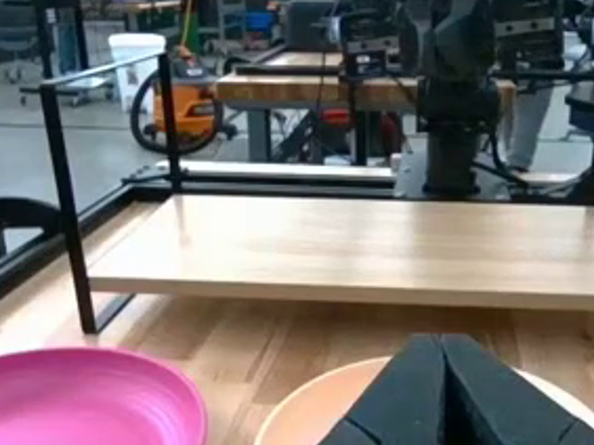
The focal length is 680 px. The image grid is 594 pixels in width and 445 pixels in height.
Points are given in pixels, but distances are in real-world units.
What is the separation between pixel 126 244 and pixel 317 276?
6.44 inches

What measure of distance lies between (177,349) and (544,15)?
0.388 m

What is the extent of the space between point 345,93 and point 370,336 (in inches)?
50.76

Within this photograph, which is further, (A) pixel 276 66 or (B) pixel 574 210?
(A) pixel 276 66

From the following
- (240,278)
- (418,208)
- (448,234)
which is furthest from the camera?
(418,208)

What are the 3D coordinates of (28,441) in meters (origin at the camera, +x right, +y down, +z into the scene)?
(-0.151, 0.125, 0.402)

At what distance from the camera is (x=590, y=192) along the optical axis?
0.700 meters

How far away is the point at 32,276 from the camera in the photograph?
62.2 cm

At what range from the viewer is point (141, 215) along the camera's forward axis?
765mm

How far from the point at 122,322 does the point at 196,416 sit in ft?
0.572

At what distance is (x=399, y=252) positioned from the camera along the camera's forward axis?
20.61 inches

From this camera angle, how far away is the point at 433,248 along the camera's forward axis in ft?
1.744

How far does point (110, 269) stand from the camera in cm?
51.2

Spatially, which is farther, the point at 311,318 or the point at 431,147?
the point at 431,147

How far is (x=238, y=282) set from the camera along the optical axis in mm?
486

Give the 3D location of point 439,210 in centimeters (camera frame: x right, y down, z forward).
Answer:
(13.2, -1.0, 61.6)

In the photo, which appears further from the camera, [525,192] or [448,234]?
[525,192]

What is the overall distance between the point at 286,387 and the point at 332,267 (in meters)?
0.101

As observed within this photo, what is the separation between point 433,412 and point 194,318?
0.473m

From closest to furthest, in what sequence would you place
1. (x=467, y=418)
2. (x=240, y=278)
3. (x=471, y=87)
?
(x=467, y=418) < (x=240, y=278) < (x=471, y=87)

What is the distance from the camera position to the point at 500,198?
71.6cm

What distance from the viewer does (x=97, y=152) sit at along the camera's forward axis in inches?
170.14

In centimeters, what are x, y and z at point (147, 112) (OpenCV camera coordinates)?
(-97.6, -73.3, 474.4)
